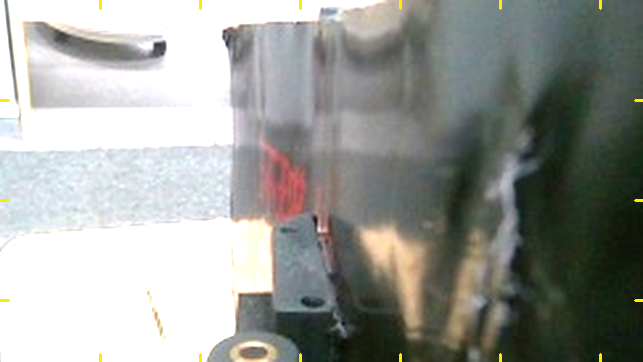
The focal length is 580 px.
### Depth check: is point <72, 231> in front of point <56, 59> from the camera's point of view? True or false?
True

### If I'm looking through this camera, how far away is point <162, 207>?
About 1.43 m

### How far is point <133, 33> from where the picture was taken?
About 1.95 m

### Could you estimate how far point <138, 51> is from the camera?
About 2.04 m

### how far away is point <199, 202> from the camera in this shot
About 1.48 m

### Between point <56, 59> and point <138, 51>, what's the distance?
About 0.29 m

